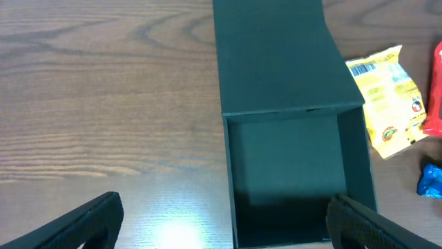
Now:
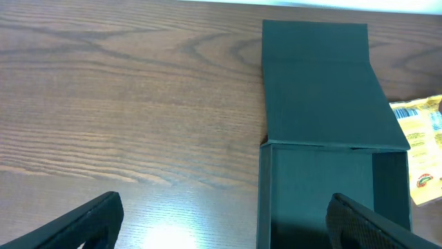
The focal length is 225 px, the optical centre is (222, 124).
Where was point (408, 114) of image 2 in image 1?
[366, 69]
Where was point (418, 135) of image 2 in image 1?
[378, 89]
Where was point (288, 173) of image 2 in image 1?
[254, 145]
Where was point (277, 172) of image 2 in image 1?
[244, 146]
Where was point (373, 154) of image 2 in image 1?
[338, 115]
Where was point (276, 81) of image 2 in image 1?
[230, 55]
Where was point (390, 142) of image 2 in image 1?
[346, 99]
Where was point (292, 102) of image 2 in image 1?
[246, 73]
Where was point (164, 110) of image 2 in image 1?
[124, 101]
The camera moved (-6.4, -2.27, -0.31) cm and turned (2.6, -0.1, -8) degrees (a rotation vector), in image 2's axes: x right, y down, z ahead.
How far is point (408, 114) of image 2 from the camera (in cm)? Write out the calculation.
Same point in image 1: (366, 69)
Lens distortion: small
Corrected for the turn = (366, 69) rotated by (-2.6, 0.1, 8) degrees = (371, 100)
Disparity in x = 371 - 408 = -37 px
Pixels from centre = 371 - 222 = 149 px
Depth = (focal length * move right - pixels from centre * move ahead) / disparity = (225 * (-6.4) - 149 * (-0.31)) / (-37) = (-1440 - (-46.19)) / (-37) = -1393.81 / (-37) = 37.7 cm
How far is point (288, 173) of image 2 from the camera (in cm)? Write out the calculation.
Same point in image 1: (254, 145)
Lens distortion: small
Corrected for the turn = (254, 145) rotated by (-2.6, 0.1, 8) degrees = (251, 160)
Disparity in x = 251 - 288 = -37 px
Pixels from centre = 251 - 222 = 29 px
Depth = (focal length * move right - pixels from centre * move ahead) / disparity = (225 * (-6.4) - 29 * (-0.31)) / (-37) = (-1440 - (-8.99)) / (-37) = -1431.01 / (-37) = 38.7 cm
